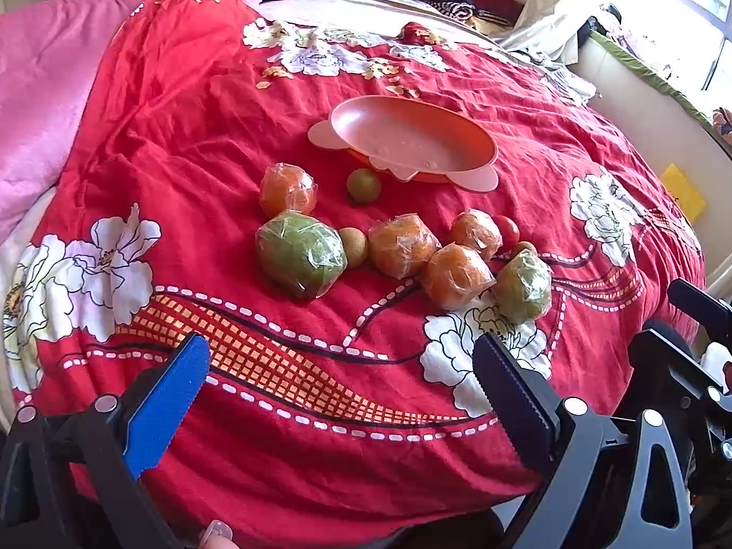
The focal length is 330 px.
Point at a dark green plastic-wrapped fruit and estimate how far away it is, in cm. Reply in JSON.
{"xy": [300, 253], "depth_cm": 17.4}
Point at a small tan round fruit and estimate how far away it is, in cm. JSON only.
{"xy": [355, 243], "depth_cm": 20.6}
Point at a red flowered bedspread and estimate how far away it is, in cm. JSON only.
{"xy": [340, 422], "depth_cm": 14.8}
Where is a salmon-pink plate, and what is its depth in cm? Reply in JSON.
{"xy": [408, 139], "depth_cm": 30.1}
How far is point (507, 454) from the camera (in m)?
0.144
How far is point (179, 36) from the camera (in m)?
0.312
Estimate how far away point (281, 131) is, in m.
0.275
